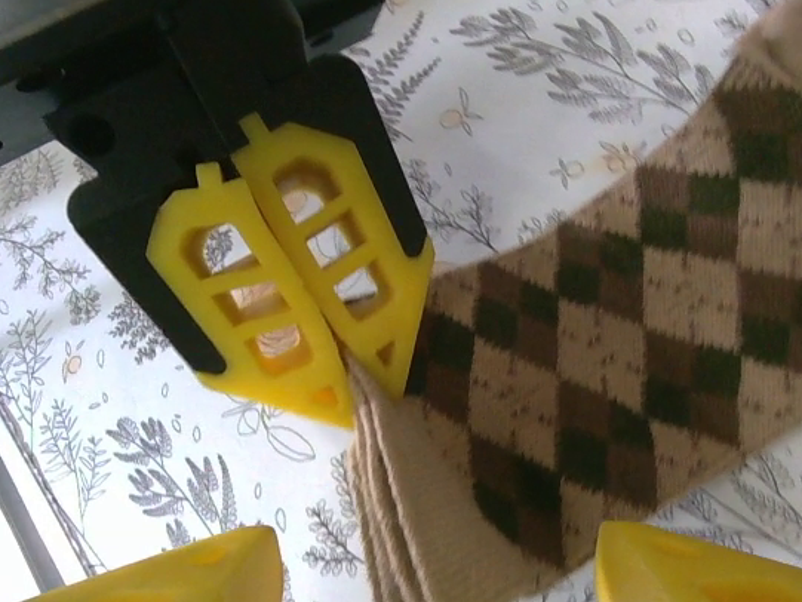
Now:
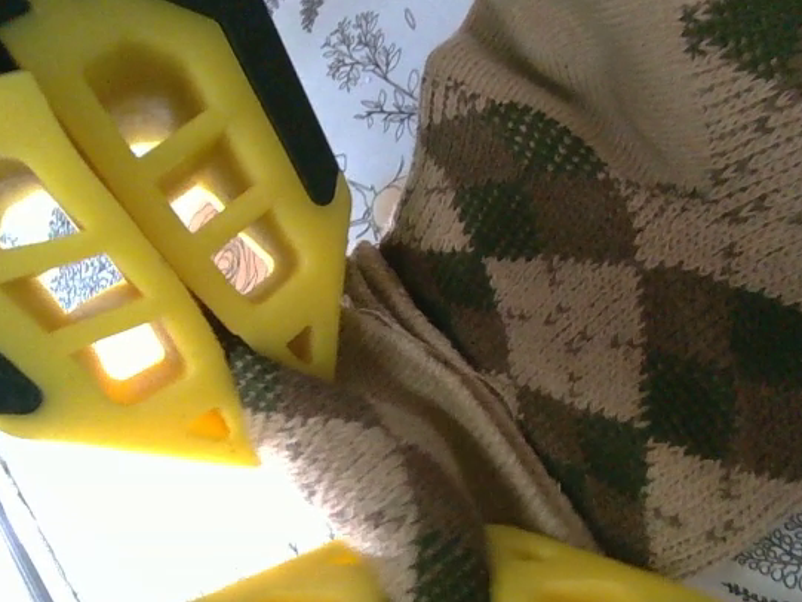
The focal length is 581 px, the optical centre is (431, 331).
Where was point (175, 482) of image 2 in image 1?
[214, 467]
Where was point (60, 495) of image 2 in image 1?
[88, 482]
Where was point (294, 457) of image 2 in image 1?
moved
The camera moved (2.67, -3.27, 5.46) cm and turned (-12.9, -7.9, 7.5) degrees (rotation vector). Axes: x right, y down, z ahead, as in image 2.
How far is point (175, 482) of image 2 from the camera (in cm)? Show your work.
Match in image 1: (214, 467)
Lens distortion: small
With the camera's turn undone = (214, 467) rotated by (12.9, 7.9, -7.5) degrees = (316, 351)
Parallax in x = 316 − 175 = 141 px
Pixels from centre = 316 − 431 = -115 px
Depth = (focal length × move right − pixels from centre × move ahead) ÷ parallax = (581 × 2.67 − (-115) × 5.46) ÷ 141 = (1551.27 − (-627.9)) ÷ 141 = 2179.17 ÷ 141 = 15.5 cm
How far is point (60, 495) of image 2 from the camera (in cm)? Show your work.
Match in image 1: (88, 482)
Lens distortion: small
With the camera's turn undone = (88, 482) rotated by (12.9, 7.9, -7.5) degrees = (211, 377)
Parallax in x = 211 − 60 = 151 px
Pixels from centre = 211 − 431 = -220 px
Depth = (focal length × move right − pixels from centre × move ahead) ÷ parallax = (581 × 2.67 − (-220) × 5.46) ÷ 151 = (1551.27 − (-1201.2)) ÷ 151 = 2752.47 ÷ 151 = 18.2 cm
